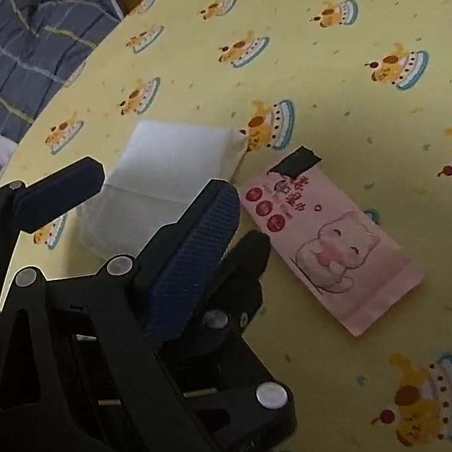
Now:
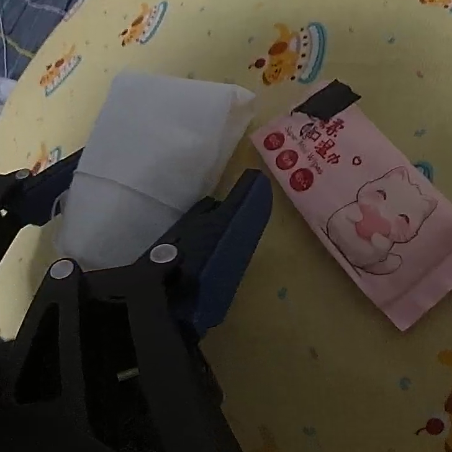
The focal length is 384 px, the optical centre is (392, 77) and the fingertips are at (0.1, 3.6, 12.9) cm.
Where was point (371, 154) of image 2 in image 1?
[329, 202]
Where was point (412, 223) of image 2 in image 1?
[361, 253]
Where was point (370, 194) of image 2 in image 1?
[328, 232]
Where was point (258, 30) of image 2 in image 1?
[239, 105]
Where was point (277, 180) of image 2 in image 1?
[256, 224]
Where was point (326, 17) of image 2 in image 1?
[295, 95]
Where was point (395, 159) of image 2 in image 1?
[348, 206]
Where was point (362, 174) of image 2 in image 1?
[322, 218]
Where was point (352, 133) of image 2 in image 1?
[315, 187]
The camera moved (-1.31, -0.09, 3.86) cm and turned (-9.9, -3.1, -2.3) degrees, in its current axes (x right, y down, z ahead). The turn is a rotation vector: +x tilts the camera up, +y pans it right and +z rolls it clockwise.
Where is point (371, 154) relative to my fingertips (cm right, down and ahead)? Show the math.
Match in image 1: (329, 202)
Lens distortion: too large to triangulate
Depth: about 12.7 cm
Right of the camera = (x - centre x) * depth / focal length = (371 - 392) * 12.7 / 384 = -0.7 cm
Down from the camera = (y - centre y) * depth / focal length = (154 - 77) * 12.7 / 384 = 2.5 cm
From the fingertips = (right, down, depth) - fingertips = (-0.7, 2.5, 12.7) - (0.1, 3.6, 12.9) = (-0.8, -1.1, -0.2) cm
Between the fingers? maybe
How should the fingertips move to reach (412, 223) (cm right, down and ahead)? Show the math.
Match in image 1: (361, 253)
Lens distortion: too large to triangulate
Depth: about 11.2 cm
Right of the camera: about 0.6 cm
Down from the camera: about 4.5 cm
From the fingertips = (right, down, depth) - fingertips = (0.6, 4.5, 11.2) - (0.1, 3.6, 12.9) = (0.5, 0.9, -1.7) cm
Between the fingers? yes
